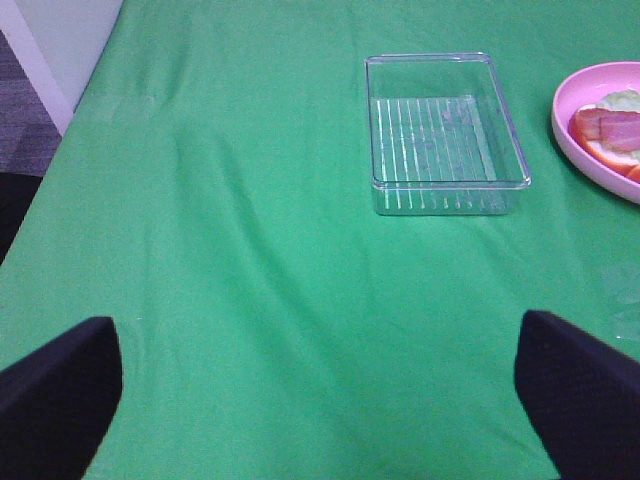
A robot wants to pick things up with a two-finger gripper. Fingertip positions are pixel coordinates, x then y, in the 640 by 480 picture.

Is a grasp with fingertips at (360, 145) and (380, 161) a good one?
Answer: No

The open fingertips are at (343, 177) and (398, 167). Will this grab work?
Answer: Yes

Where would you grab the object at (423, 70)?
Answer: [[473, 141], [532, 158]]

